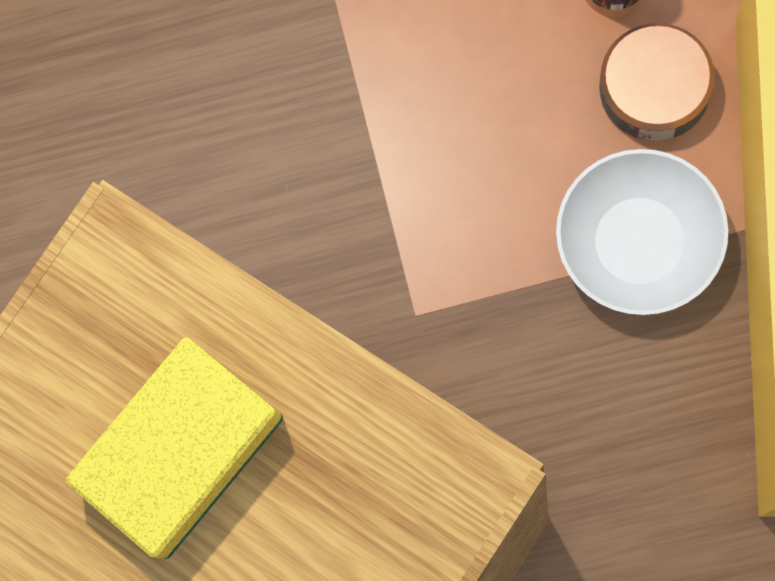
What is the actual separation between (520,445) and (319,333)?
412 mm

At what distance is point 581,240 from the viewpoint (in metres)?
1.216

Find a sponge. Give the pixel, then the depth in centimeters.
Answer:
(174, 449), 79.1 centimeters

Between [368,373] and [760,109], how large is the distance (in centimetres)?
43.5

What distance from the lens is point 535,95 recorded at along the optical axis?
1254 millimetres

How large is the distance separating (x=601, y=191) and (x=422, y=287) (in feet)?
0.504

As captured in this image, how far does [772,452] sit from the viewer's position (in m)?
1.094

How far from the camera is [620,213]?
1.225 meters

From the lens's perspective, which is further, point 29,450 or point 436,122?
point 436,122

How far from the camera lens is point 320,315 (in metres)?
1.238

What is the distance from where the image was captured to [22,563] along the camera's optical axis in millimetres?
816

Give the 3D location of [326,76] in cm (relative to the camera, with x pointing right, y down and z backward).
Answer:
(-4.8, -16.9, -127.6)

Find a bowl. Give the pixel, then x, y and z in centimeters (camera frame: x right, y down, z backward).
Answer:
[642, 231], at (19.3, -4.4, -122.0)

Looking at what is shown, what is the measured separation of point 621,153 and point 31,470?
554 millimetres

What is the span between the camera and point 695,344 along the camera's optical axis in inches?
47.40

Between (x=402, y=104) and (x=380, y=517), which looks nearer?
(x=380, y=517)

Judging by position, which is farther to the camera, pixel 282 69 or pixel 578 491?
pixel 282 69

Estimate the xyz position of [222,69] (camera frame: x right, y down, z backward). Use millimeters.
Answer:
(-131, -176, -1286)

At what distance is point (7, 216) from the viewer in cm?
127.9
